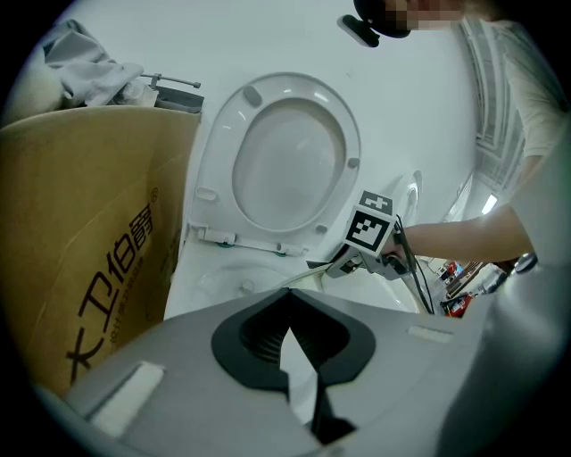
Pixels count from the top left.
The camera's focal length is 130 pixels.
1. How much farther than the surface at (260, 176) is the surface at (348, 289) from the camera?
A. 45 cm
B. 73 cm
A
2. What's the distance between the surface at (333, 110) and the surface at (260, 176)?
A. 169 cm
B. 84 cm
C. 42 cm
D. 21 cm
D
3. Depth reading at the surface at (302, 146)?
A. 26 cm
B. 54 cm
A
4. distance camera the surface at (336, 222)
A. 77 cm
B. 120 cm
A
